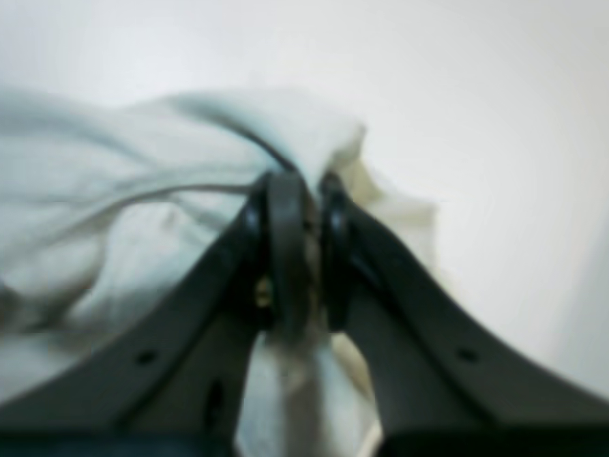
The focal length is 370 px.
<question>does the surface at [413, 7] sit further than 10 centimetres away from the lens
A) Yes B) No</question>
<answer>A</answer>
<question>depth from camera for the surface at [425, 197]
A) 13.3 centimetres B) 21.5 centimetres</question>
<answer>B</answer>
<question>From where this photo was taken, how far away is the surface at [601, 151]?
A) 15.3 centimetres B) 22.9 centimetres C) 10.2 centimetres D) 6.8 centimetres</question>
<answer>B</answer>
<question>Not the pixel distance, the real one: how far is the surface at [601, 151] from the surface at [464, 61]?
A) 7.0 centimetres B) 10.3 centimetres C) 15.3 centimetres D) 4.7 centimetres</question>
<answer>B</answer>
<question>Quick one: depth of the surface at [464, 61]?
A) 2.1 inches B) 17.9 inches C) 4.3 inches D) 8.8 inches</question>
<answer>D</answer>
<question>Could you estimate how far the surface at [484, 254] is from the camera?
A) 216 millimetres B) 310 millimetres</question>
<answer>A</answer>
